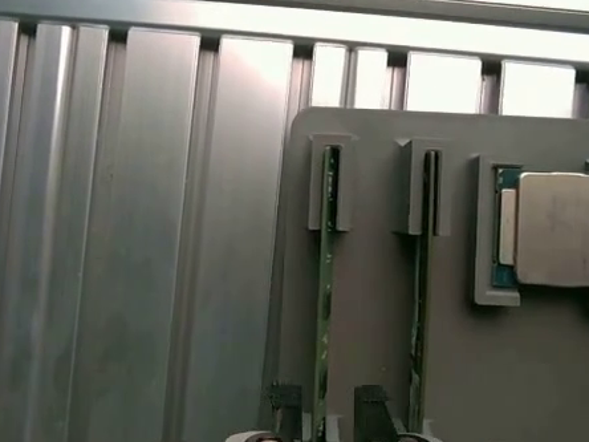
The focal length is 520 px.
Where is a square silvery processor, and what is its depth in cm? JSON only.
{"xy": [567, 210], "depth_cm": 19.6}
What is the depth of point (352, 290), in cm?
21.0
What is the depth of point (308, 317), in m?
0.211
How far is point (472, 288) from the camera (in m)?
0.203
